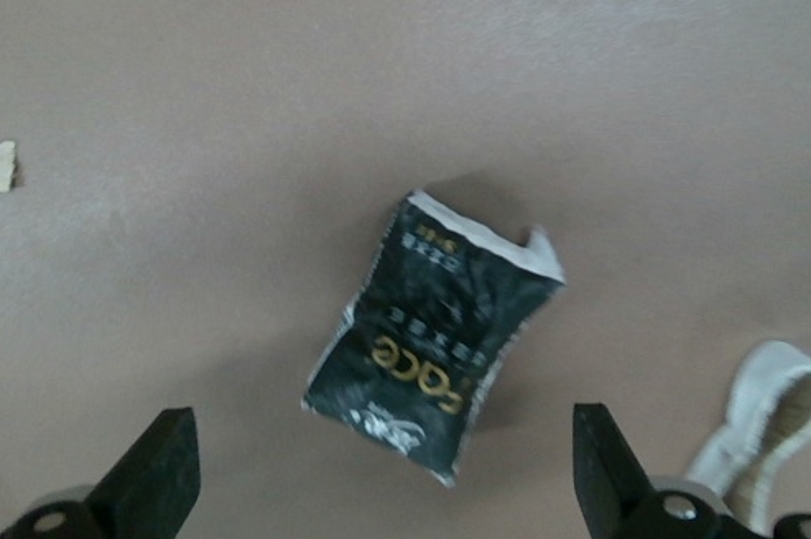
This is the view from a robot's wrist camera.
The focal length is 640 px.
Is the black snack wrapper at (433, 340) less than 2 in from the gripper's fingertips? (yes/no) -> Yes.
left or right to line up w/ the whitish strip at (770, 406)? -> Right.
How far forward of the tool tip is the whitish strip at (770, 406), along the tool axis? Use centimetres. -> ~3.3 cm.
